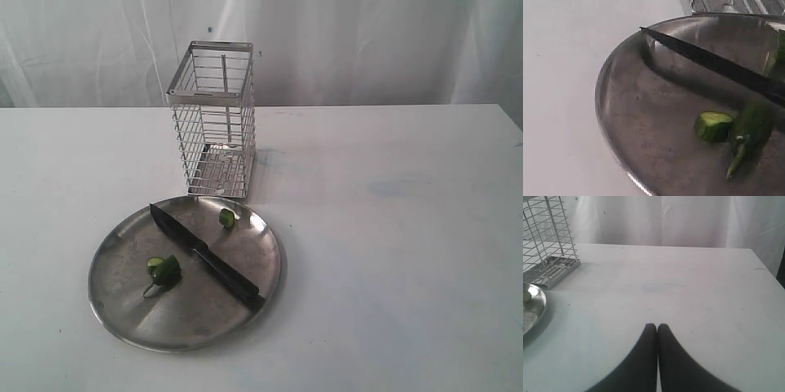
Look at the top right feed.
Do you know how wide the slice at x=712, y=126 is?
2.5 cm
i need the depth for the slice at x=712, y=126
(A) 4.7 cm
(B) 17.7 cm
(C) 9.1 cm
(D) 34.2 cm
D
